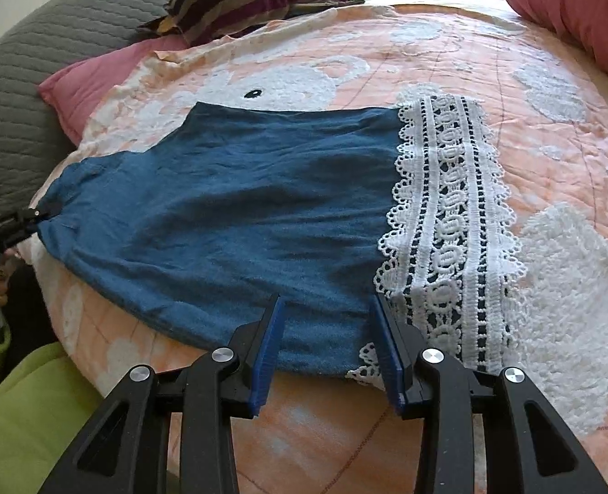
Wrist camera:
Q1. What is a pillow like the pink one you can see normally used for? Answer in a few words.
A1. Resting your head or back

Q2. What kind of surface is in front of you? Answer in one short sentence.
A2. It is a soft surface covered with a peach and white patterned blanket.

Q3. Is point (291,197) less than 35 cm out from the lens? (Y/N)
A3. Y.

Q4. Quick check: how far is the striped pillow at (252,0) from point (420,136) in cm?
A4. 79.5

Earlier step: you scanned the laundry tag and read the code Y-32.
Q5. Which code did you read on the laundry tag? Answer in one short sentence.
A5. The code on the laundry tag was Y-32.

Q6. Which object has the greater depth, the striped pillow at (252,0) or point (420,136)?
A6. striped pillow at (252,0)

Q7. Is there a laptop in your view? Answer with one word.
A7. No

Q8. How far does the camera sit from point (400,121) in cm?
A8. 18.1

